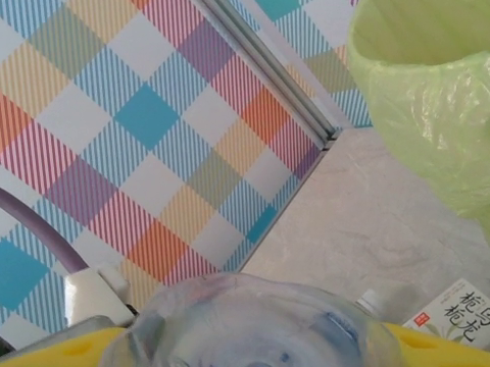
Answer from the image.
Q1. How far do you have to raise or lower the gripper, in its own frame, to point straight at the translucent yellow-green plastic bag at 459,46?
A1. 40 mm up.

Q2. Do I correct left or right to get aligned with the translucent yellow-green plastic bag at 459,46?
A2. Right.

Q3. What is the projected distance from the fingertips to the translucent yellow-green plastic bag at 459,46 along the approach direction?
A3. 265 mm.

